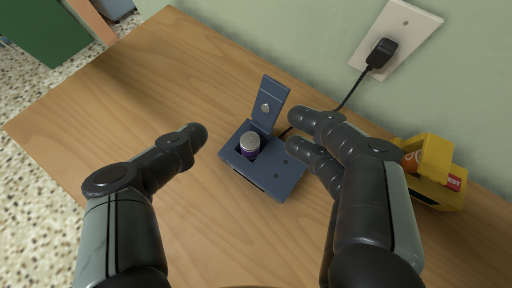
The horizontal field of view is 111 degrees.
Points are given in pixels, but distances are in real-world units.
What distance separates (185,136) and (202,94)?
1.077ft

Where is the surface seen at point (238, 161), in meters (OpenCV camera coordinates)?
(-0.030, 0.030, 0.309)

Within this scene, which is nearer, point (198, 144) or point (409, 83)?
point (198, 144)

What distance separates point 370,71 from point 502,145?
0.236 m

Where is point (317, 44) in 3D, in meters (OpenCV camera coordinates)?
(0.119, -0.193, 0.348)

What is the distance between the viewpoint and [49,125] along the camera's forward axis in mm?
371

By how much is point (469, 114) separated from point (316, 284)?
1.193 feet

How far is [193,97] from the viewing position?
1.317ft

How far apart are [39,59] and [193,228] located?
2008mm

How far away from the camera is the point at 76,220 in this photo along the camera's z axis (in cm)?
108.8

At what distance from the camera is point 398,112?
14.01 inches

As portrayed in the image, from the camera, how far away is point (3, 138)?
49.24 inches

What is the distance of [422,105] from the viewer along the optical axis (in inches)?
12.49

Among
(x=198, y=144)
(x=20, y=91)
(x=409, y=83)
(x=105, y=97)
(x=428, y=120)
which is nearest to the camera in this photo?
(x=198, y=144)

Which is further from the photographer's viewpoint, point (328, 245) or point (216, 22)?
point (216, 22)

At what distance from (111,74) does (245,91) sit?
31.4cm

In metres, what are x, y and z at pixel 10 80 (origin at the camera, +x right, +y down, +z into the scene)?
(-1.929, -0.499, 1.411)

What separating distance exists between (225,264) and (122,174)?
0.946ft

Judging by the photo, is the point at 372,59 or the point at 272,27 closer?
the point at 372,59

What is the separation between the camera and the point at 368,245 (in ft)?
0.136

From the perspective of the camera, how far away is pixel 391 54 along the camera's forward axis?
0.833 ft

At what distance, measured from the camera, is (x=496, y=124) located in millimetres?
272

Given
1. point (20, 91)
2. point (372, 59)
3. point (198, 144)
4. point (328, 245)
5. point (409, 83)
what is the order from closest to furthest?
point (328, 245) → point (198, 144) → point (372, 59) → point (409, 83) → point (20, 91)
